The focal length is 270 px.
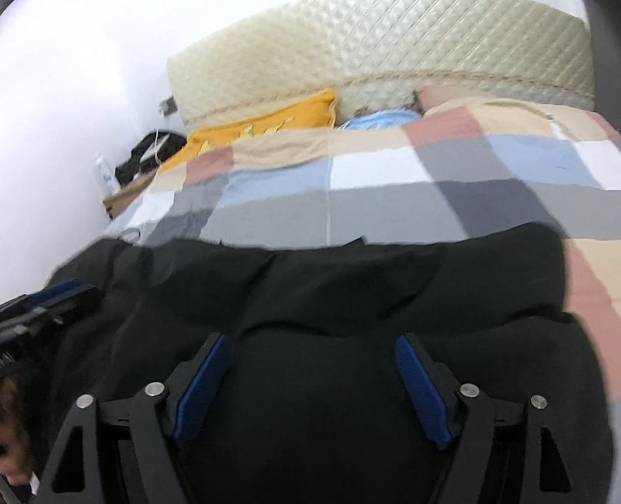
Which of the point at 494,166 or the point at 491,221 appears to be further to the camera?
the point at 494,166

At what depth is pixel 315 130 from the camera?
617mm

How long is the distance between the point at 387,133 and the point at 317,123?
0.684 ft

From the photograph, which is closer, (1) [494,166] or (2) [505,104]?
(1) [494,166]

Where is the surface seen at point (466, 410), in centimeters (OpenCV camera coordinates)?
(4.7, 4.7, 5.8)

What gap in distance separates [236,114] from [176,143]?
43.9 centimetres

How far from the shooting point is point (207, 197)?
59.7cm

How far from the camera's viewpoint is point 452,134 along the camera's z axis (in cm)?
47.6

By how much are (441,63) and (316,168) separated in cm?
57.9

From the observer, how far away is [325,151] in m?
0.60

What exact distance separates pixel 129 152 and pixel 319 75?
113.8 centimetres

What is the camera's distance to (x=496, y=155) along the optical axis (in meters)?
0.40

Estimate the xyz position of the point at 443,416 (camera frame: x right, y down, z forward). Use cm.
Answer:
(3.8, 4.6, 5.7)

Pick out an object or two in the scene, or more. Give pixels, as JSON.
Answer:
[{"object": "garment", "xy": [358, 284]}]

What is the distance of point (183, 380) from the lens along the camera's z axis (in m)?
0.07

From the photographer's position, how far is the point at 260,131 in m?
0.69

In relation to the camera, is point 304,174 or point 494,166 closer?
point 494,166

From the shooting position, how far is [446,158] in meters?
0.44
